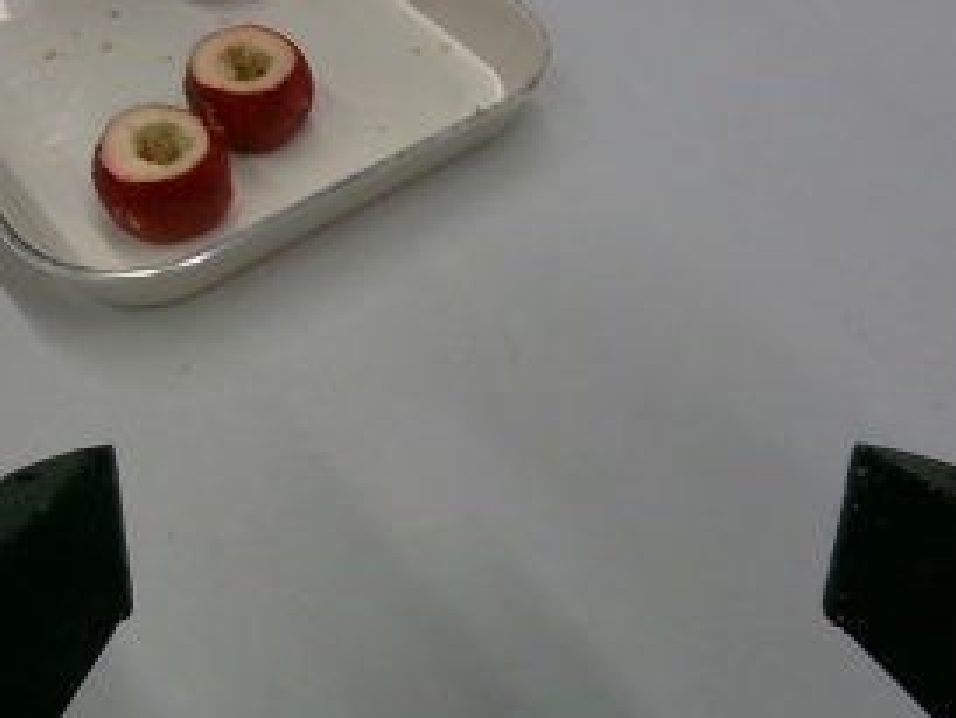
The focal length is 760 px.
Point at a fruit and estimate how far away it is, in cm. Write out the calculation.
Location: (162, 162)
Opposite edges: (92, 173), (229, 173)
Size in pixels = 229 - 92 = 137 px
Actual size: about 2.9 cm
Depth = focal length * actual size / size in pixels = 760 * 2.9 / 137 = 16.1 cm
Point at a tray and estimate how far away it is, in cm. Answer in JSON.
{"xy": [12, 75], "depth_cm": 20.4}
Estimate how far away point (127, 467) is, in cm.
15.2
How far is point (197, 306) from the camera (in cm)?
17.4
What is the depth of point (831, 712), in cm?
14.0
